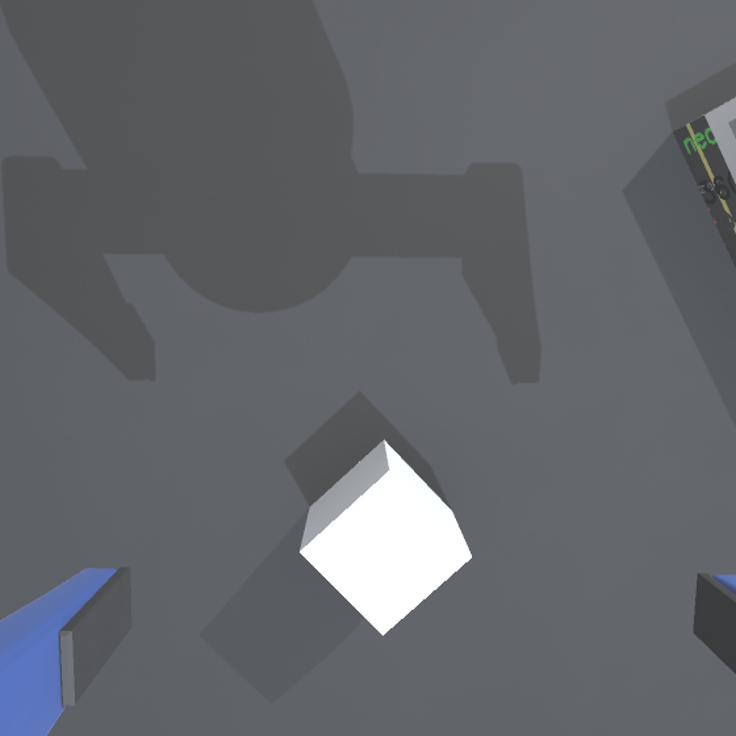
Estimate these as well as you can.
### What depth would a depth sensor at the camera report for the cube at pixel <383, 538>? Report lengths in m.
Maybe 0.144 metres.

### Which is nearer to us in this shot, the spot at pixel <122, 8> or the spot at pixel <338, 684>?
The spot at pixel <122, 8> is nearer the lens.

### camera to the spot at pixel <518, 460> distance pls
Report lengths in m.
Looks like 0.174 metres.

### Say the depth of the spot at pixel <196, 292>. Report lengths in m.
Roughly 0.166 metres.

